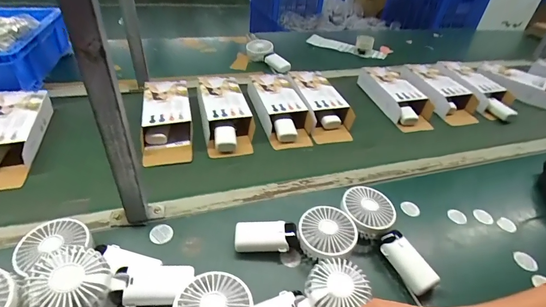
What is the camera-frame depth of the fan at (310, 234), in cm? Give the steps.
Opposite edges: (234, 241), (357, 229)
True span across the view: about 19.9 cm
Apparent span = sqrt((357 - 234)^2 + (241 - 229)^2) = 124 px
Focal length: about 310 px
Depth = focal length * true span / apparent span = 310 * 19.9 / 124 = 49.8 cm
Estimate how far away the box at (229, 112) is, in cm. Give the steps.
Opposite edges: (220, 76), (234, 156)
True span across the view: about 18.4 cm
Apparent span = sqrt((234 - 220)^2 + (156 - 76)^2) = 81 px
Depth = focal length * true span / apparent span = 310 * 18.4 / 81 = 70.4 cm
